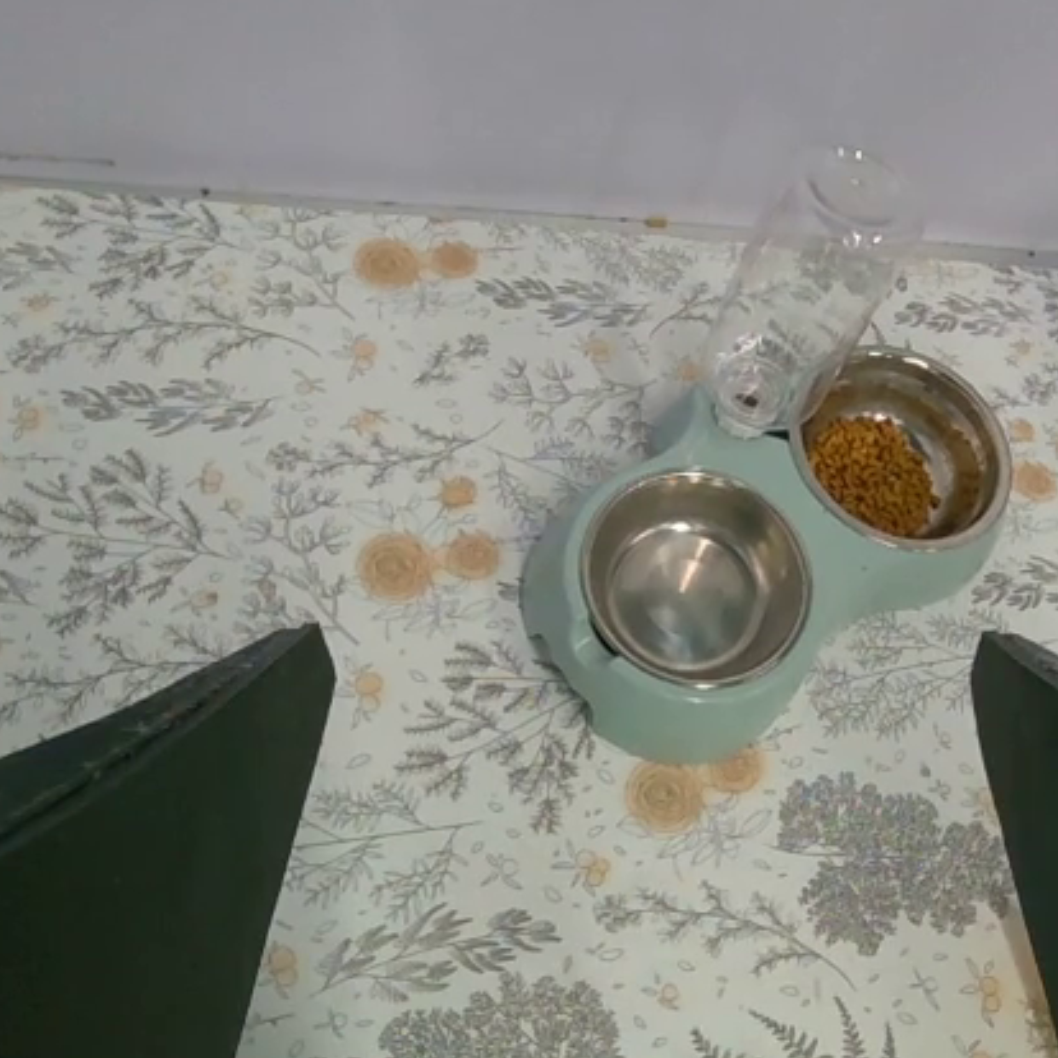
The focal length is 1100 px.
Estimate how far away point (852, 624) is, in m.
0.622
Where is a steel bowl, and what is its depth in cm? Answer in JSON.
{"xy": [691, 553], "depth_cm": 59.0}
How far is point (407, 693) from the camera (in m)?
0.549
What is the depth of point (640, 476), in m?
0.575
